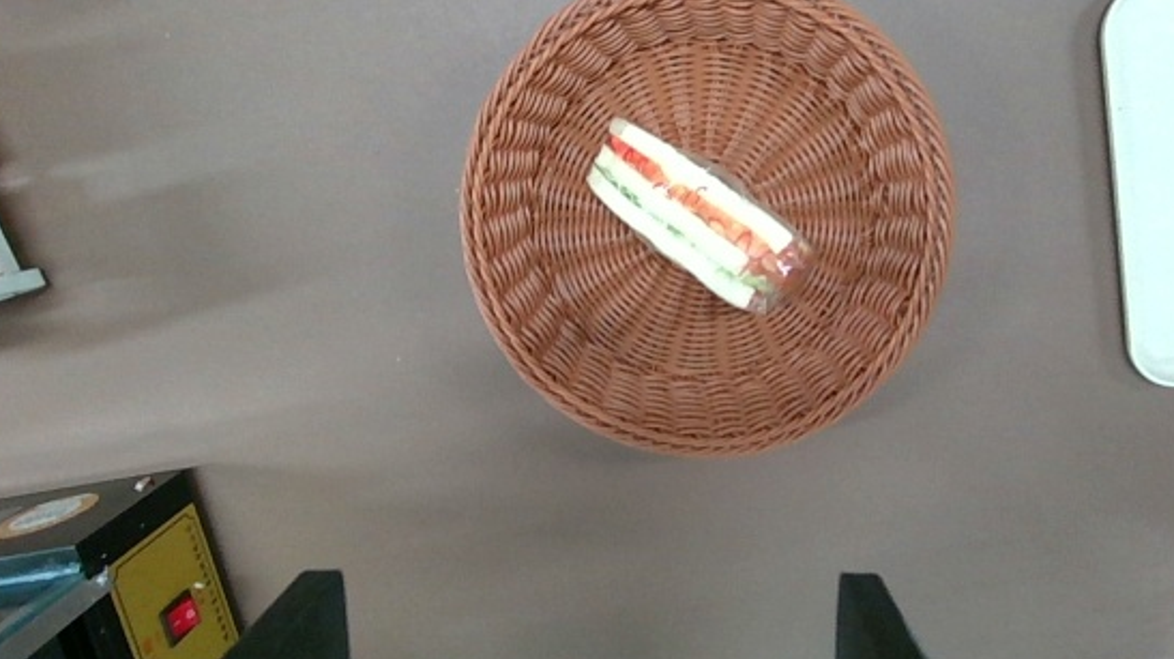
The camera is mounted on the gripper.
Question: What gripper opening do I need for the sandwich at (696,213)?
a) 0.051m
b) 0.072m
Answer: a) 0.051m

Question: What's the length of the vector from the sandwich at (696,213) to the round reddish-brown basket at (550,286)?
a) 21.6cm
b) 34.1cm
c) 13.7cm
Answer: c) 13.7cm

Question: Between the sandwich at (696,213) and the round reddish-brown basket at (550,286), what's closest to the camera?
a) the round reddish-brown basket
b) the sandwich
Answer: b) the sandwich

